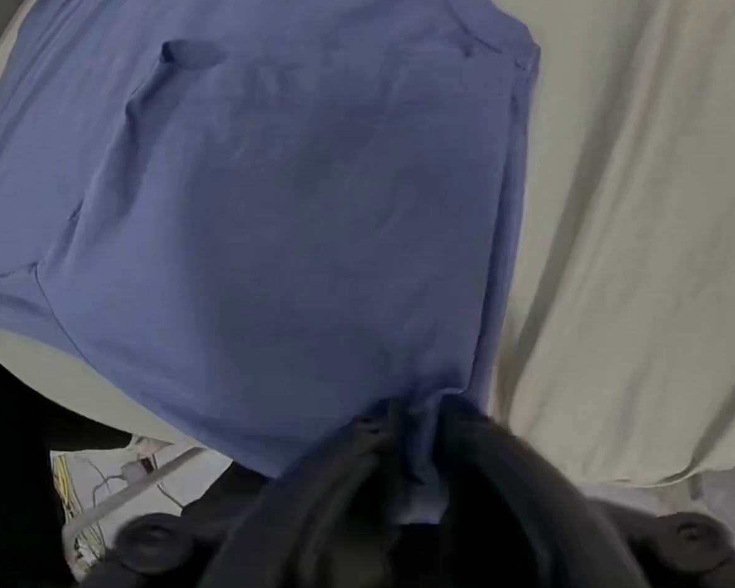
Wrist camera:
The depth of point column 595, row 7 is 98 millimeters.
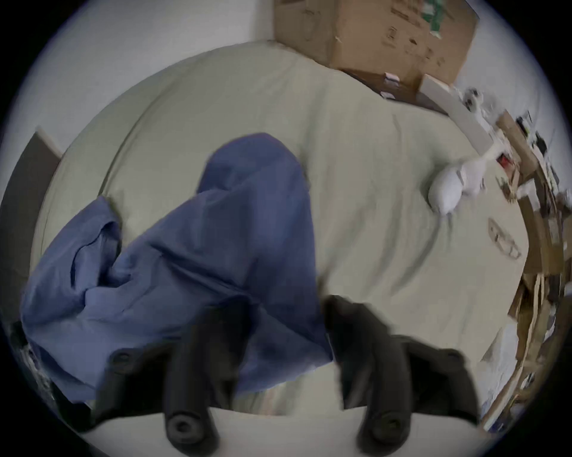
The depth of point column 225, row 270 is 113 millimeters.
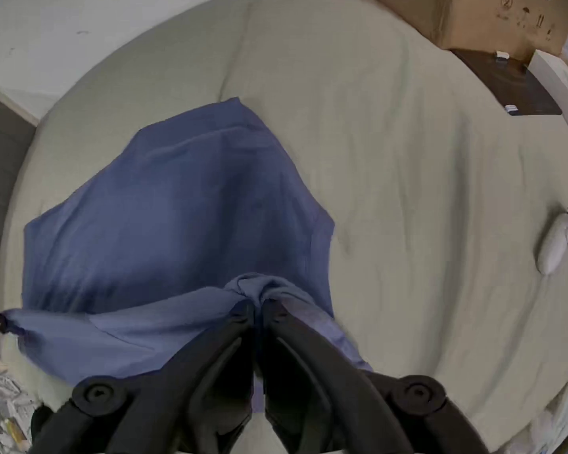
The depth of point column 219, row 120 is 251 millimeters.
